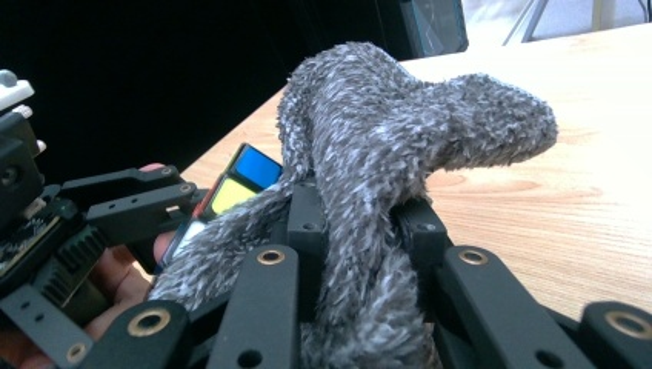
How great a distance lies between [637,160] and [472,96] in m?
0.207

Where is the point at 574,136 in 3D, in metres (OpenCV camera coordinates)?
(0.191, -0.037, 0.254)

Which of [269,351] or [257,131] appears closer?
[269,351]

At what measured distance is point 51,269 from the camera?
131 millimetres

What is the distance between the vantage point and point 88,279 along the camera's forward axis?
165mm

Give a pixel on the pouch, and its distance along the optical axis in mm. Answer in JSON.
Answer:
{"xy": [369, 202], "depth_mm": 74}

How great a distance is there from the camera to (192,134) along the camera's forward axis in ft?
3.550

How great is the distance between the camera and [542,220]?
21.0 cm

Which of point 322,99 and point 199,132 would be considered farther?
point 199,132

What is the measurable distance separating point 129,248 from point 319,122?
124 millimetres

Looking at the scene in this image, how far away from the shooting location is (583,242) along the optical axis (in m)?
0.189

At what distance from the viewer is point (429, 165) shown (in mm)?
82

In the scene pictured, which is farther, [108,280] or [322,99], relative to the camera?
[108,280]

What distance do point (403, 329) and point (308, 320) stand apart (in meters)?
0.021

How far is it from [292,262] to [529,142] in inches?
2.73

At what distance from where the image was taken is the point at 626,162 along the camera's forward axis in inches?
8.57

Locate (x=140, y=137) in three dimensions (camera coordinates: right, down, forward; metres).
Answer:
(-0.533, -0.135, 0.963)

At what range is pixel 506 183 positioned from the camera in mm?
245
